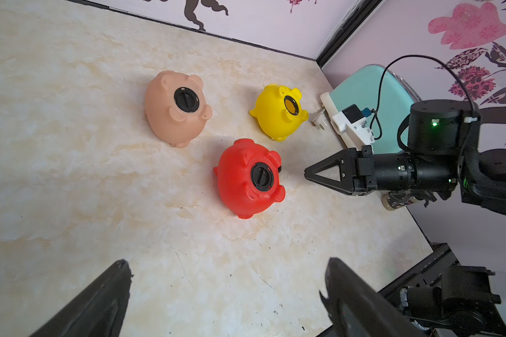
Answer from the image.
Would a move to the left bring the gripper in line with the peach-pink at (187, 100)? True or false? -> true
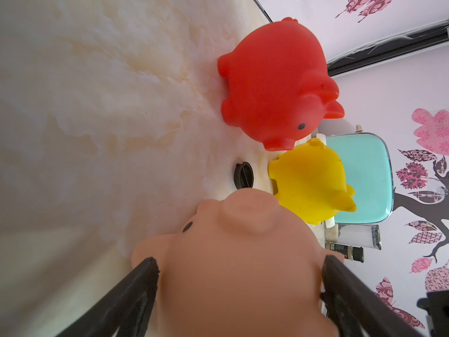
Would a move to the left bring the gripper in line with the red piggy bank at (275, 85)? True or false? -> false
